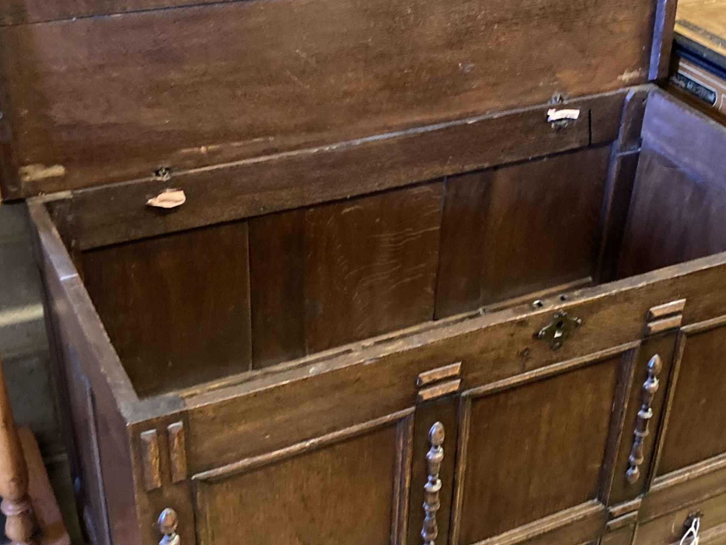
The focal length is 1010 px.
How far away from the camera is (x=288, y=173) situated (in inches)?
60.8

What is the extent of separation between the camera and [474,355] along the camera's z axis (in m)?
1.19

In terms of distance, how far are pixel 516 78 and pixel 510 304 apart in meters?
0.46

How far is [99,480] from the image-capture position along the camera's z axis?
1325mm

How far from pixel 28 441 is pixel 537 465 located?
0.90 meters

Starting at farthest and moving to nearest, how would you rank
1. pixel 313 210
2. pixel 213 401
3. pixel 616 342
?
pixel 313 210
pixel 616 342
pixel 213 401

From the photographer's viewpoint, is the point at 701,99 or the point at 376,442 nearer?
the point at 376,442

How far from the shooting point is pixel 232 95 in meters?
1.45

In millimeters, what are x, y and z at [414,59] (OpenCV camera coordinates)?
(81, -331, 1549)

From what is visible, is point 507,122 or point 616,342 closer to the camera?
point 616,342

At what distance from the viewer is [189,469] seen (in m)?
1.09

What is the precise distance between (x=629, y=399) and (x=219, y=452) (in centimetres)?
59

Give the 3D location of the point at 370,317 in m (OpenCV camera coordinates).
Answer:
(0.01, 0.08, 1.81)

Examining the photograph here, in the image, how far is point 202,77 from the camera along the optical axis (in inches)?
55.5

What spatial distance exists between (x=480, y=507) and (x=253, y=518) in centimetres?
34

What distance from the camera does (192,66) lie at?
1395 millimetres

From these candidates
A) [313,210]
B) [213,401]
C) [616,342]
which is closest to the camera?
[213,401]

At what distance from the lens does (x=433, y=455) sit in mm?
1241

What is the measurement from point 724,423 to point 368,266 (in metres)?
0.63

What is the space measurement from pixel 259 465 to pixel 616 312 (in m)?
0.48

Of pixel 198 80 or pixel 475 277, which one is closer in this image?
pixel 198 80

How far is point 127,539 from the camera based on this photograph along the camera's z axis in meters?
1.24

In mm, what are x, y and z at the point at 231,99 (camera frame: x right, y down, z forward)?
(-188, -249, 1448)
